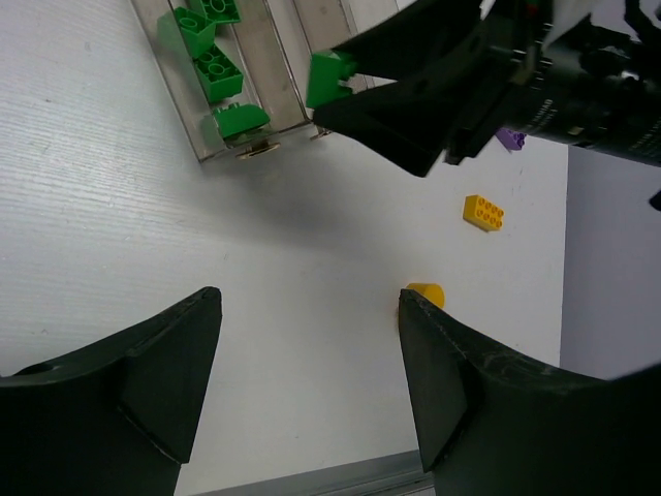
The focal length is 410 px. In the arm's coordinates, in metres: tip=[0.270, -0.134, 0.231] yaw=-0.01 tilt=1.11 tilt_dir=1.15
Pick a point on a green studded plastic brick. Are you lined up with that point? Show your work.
Green studded plastic brick: pixel (221, 80)
Going straight down, the gripper lands at: (148, 289)
Gap right in the picture ≈ 0.038 m
Gap up in the picture ≈ 0.166 m
Picture right, in the arm's axes = (cos(yaw), sin(yaw)) = (cos(-0.01), sin(-0.01)) = (1.000, -0.010)
Picture up, in the arm's axes = (-sin(yaw), cos(yaw)) = (0.010, 1.000)
Move = gap right × picture right + gap up × picture up = 0.038 × (1.000, -0.010) + 0.166 × (0.010, 1.000) = (0.040, 0.166) m
Goal = tip + move = (0.270, -0.134) + (0.040, 0.166) = (0.310, 0.032) m
Distance to move = √(0.040² + 0.166²) = 0.171 m
Lined up (within 0.02 m)? 0.171 ≥ 0.02, so no
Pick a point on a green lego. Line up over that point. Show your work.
Green lego: pixel (332, 67)
Going straight down, the gripper lands at: (148, 289)
Gap right in the picture ≈ 0.059 m
Gap up in the picture ≈ 0.134 m
Picture right, in the arm's axes = (cos(yaw), sin(yaw)) = (cos(-0.01), sin(-0.01)) = (1.000, -0.010)
Picture up, in the arm's axes = (-sin(yaw), cos(yaw)) = (0.010, 1.000)
Move = gap right × picture right + gap up × picture up = 0.059 × (1.000, -0.010) + 0.134 × (0.010, 1.000) = (0.060, 0.133) m
Goal = tip + move = (0.270, -0.134) + (0.060, 0.133) = (0.330, -0.001) m
Distance to move = √(0.060² + 0.133²) = 0.146 m
Already lined up (within 0.02 m)? 0.146 ≥ 0.02, so no
